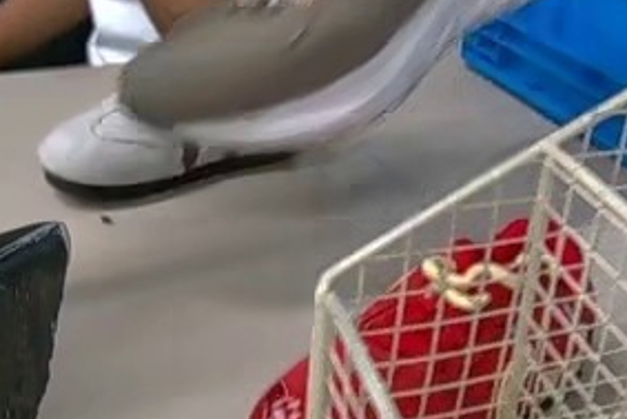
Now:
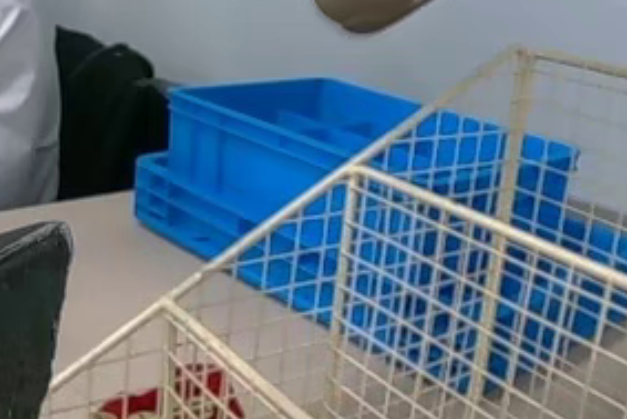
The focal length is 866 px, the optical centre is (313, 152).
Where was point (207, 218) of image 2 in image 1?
[546, 64]
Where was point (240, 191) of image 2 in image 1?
[586, 38]
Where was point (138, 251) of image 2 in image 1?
[466, 94]
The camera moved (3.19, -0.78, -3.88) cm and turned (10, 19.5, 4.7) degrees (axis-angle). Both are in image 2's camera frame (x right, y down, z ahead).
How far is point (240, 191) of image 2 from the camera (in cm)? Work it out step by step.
In image 1: (586, 38)
Lens distortion: small
Corrected for the turn = (586, 38) rotated by (-10, -19.5, -4.7) degrees = (278, 184)
Disparity in x = 278 - 240 = 38 px
Pixels from centre = 278 - 313 = -35 px
Depth = (focal length · move right - pixels from centre · move ahead) / disparity = (866 · 3.19 - (-35) · (-3.88)) / 38 = (2762.54 - 135.8) / 38 = 2626.74 / 38 = 69.1 cm
